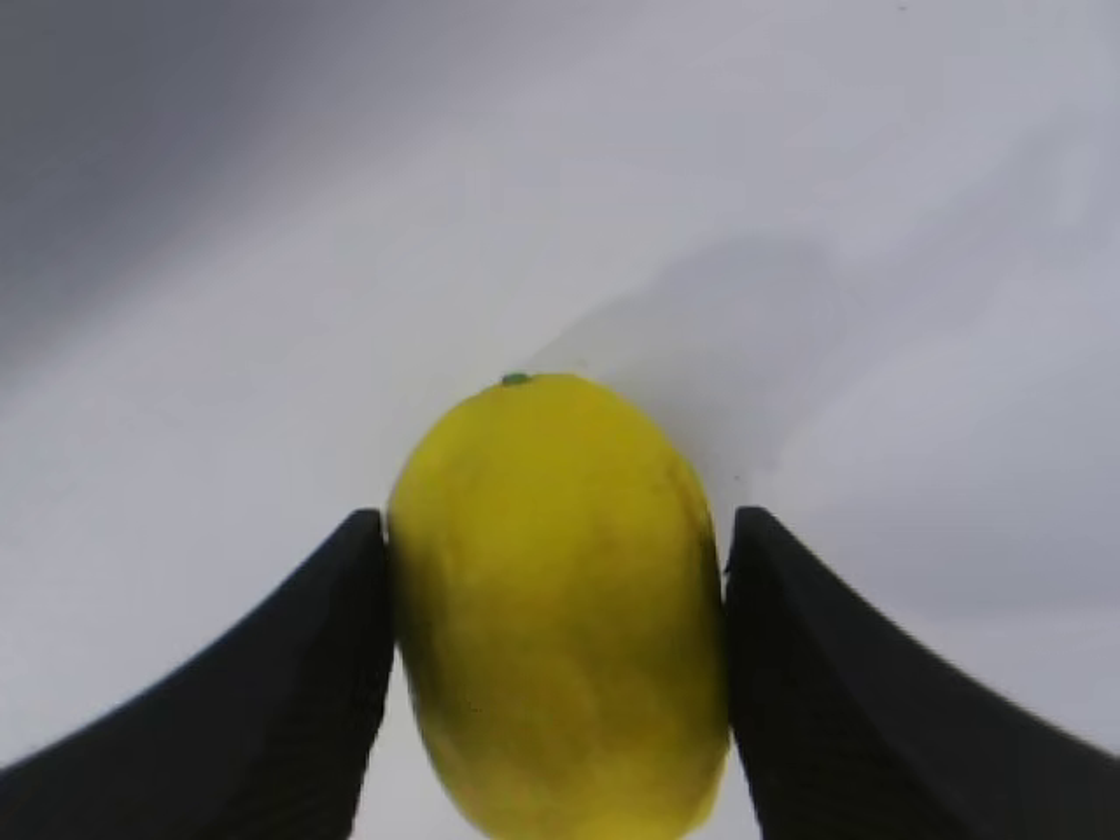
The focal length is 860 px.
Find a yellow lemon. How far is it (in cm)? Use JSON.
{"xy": [553, 546], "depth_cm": 10.5}
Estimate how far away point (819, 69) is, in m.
0.153
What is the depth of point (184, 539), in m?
0.156
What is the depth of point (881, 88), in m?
0.153
